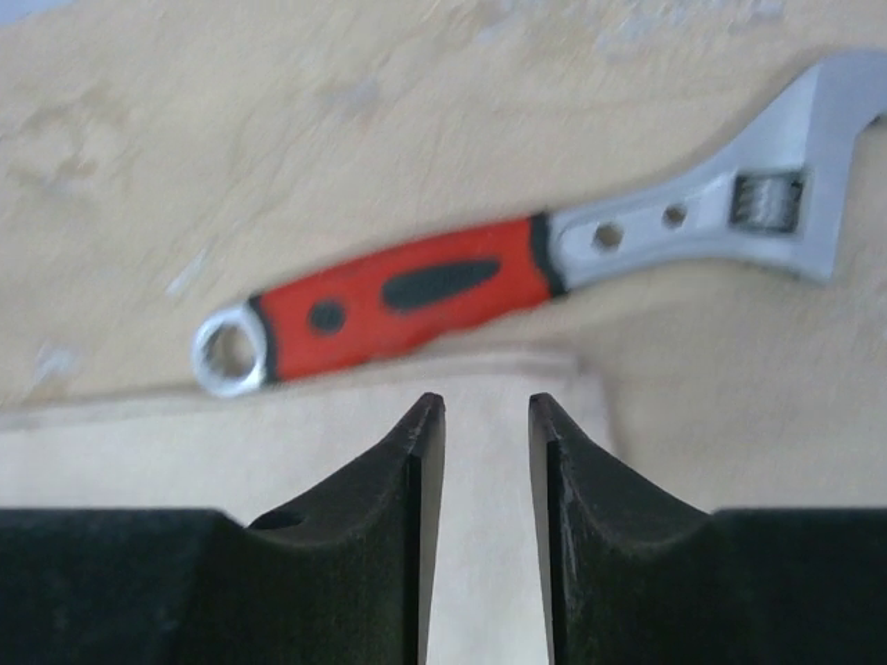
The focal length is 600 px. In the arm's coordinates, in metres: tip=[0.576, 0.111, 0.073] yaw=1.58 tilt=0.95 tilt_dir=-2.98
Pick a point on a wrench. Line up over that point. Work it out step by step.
Wrench: pixel (751, 208)
Where the gripper would land: (523, 393)
Gap right in the image ≈ 0.073 m
Gap up in the image ≈ 0.056 m
Image right, in the arm's axes = (cos(yaw), sin(yaw)) = (cos(1.58), sin(1.58)) = (-0.009, 1.000)
Image up, in the arm's axes = (-sin(yaw), cos(yaw)) = (-1.000, -0.009)
Move = gap right × image right + gap up × image up = 0.073 × (-0.009, 1.000) + 0.056 × (-1.000, -0.009) = (-0.057, 0.072) m
New position = tip + move = (0.576, 0.111) + (-0.057, 0.072) = (0.519, 0.183) m
Distance to move = √((-0.057)² + 0.072²) = 0.092 m
Already lined up (within 0.02 m)? 0.092 ≥ 0.02, so no
